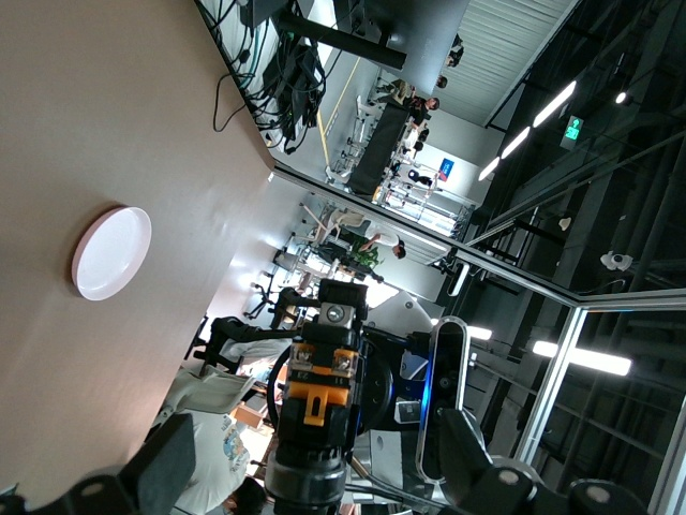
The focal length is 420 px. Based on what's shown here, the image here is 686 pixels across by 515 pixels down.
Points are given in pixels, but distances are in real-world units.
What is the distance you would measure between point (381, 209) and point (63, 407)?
100.3 centimetres

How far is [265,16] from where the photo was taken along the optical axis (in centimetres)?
88.0

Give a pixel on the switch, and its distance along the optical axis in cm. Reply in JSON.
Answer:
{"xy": [323, 392], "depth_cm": 27.9}

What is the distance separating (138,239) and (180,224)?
176 mm

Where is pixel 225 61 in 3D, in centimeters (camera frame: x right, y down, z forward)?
(-25.4, -42.1, 86.7)

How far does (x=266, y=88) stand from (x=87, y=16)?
59.3 centimetres

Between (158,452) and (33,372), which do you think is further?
(33,372)

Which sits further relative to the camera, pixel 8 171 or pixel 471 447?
pixel 8 171

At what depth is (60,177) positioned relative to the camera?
0.577 m

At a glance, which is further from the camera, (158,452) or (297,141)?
(297,141)

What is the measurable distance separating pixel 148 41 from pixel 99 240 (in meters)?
0.329

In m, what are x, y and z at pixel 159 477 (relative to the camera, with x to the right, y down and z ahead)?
(-0.055, 0.064, 0.121)

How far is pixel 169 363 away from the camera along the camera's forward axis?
1269 millimetres

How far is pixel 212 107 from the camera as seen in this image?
895 mm

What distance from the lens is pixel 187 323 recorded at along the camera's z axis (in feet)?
4.185

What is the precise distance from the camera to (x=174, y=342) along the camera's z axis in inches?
48.79

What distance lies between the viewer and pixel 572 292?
4.471 feet

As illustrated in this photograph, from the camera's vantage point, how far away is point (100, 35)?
1.781ft
